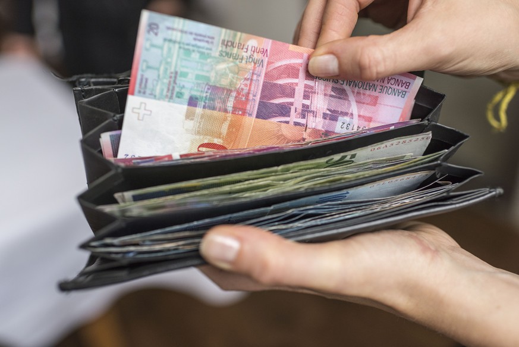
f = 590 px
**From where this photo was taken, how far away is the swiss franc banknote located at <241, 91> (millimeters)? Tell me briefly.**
Estimated at 283 mm.

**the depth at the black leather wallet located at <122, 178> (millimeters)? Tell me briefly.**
237 mm, roughly.

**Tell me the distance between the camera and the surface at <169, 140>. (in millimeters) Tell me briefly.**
About 279 mm from the camera.

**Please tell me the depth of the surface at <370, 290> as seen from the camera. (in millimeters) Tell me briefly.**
Close to 258 mm.

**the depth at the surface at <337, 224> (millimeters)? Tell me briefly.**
Close to 249 mm.

